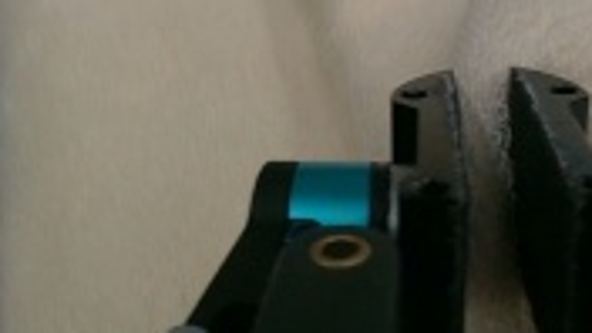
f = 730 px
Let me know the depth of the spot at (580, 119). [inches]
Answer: Its depth is about 3.7 inches.
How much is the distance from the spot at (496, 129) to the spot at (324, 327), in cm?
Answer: It's about 6.8 centimeters.
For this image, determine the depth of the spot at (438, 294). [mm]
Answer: Looks like 79 millimeters.
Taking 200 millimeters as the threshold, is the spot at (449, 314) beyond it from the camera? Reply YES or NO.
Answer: NO
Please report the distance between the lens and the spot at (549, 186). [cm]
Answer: The camera is 8.2 centimeters from the spot at (549, 186).
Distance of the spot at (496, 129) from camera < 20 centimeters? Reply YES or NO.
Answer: YES
